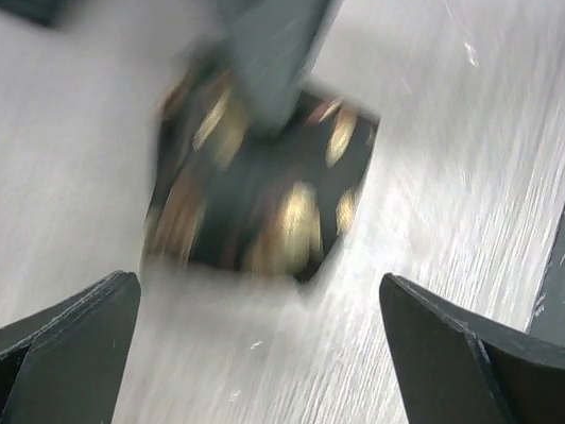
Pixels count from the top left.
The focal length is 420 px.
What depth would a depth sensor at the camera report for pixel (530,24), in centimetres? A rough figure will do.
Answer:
31
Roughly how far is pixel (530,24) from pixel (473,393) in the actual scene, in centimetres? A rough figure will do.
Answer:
32
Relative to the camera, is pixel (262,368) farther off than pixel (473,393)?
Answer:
Yes
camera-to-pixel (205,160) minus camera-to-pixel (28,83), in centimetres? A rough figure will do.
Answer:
-14
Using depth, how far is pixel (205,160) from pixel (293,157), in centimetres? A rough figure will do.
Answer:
3
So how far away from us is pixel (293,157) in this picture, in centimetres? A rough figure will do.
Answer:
13
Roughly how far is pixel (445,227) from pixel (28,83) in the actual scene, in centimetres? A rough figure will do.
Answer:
29
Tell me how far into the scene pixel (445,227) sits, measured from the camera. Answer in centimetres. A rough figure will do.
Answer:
29
